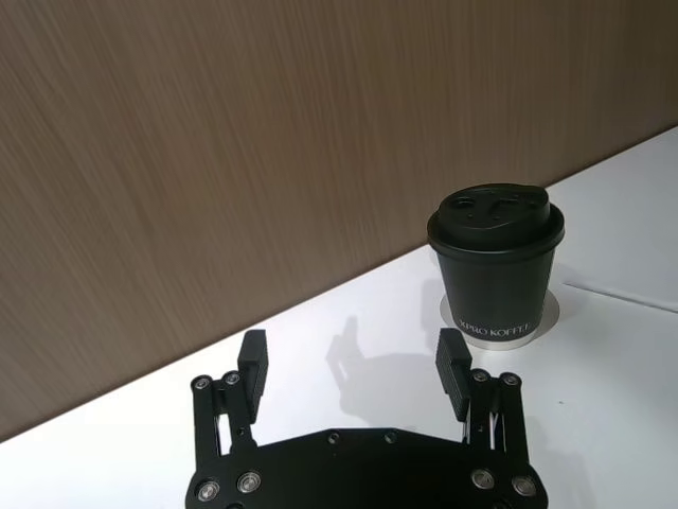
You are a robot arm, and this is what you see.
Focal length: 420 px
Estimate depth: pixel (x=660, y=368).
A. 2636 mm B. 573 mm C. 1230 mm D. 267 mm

D

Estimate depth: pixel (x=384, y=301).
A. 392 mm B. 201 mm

A

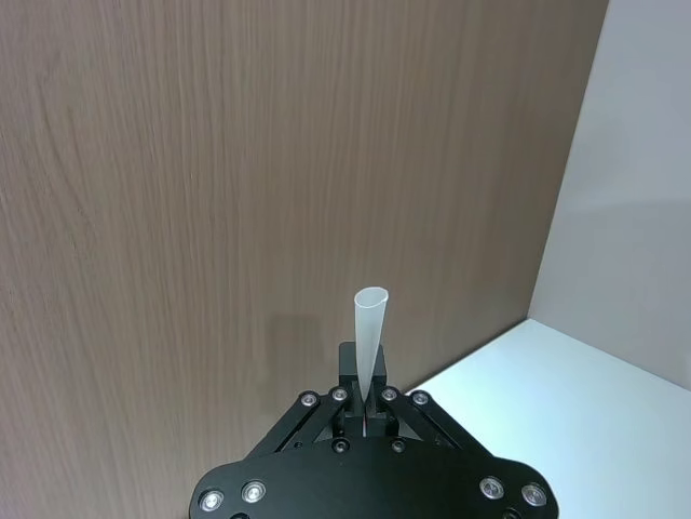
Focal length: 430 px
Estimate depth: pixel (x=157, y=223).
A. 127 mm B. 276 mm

B

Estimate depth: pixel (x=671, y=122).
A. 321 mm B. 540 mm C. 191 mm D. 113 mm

B

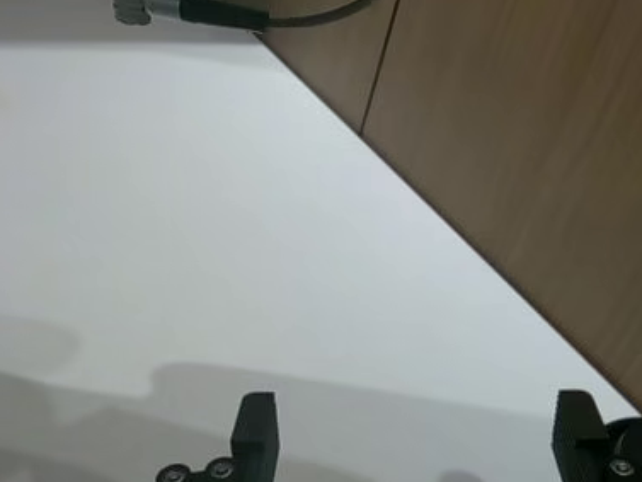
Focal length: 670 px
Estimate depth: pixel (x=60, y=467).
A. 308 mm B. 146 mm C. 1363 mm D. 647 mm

A

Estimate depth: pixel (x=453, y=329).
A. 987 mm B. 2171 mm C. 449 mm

C

